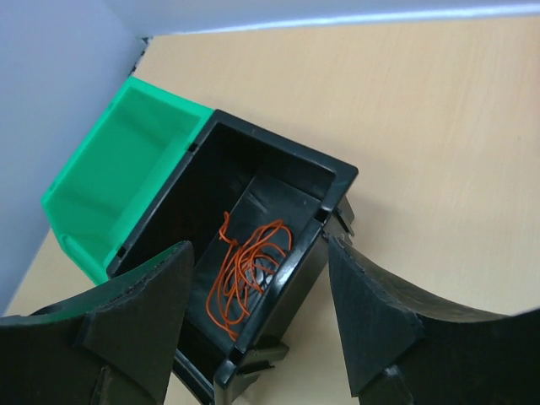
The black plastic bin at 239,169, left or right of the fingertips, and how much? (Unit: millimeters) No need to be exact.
left 21
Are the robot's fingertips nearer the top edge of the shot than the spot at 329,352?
yes
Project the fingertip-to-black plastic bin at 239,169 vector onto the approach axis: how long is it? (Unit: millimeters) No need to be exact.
122
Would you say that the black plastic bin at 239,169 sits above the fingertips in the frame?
yes
